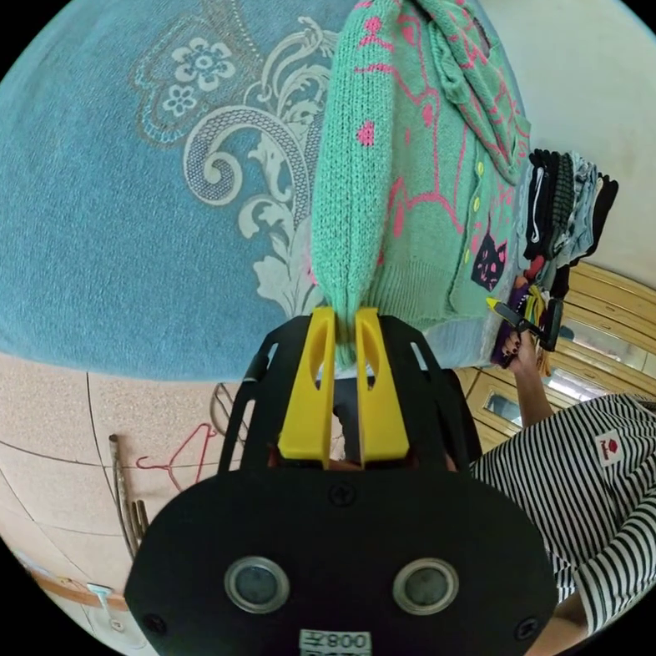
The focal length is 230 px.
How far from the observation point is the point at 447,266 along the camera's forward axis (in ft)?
1.33

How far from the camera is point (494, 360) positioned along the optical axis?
123.2 centimetres

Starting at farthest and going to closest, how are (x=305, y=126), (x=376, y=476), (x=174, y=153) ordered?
1. (x=305, y=126)
2. (x=174, y=153)
3. (x=376, y=476)

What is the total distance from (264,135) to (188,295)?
14.4 cm

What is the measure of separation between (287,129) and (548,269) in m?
2.09

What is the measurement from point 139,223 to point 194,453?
1310mm

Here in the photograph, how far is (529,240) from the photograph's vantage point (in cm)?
87.6

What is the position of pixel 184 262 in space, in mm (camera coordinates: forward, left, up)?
(152, 107, 47)

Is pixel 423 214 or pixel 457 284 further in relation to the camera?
pixel 457 284

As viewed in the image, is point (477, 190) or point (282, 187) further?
point (477, 190)

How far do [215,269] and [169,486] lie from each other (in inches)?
57.82

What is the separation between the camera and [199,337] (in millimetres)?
181

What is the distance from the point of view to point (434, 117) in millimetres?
249

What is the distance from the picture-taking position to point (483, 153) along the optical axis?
379mm

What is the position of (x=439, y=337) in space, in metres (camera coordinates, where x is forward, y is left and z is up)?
(0.515, -0.263, -0.024)

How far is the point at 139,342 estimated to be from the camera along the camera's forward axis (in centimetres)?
15.0

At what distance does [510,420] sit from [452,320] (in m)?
2.64

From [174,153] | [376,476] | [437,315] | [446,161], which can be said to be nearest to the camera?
[376,476]

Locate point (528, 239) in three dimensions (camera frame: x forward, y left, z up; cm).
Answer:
(86.8, -102.6, 44.8)

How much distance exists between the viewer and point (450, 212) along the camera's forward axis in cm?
35.6

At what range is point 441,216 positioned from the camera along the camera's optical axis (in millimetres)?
341

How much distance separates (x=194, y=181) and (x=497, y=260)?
32.61 inches
